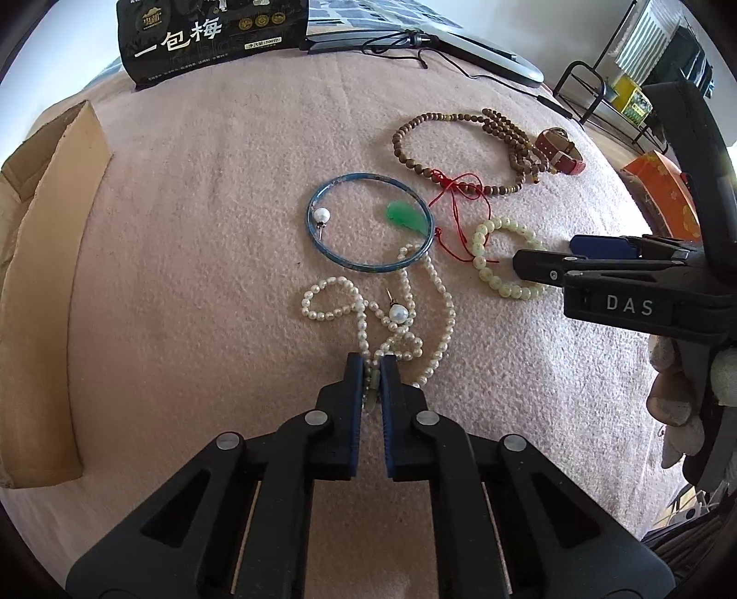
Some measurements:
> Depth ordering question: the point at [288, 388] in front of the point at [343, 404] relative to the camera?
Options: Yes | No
No
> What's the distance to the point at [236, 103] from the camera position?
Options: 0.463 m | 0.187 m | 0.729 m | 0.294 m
0.187 m
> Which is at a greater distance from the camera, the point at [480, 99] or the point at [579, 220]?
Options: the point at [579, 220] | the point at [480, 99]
the point at [480, 99]
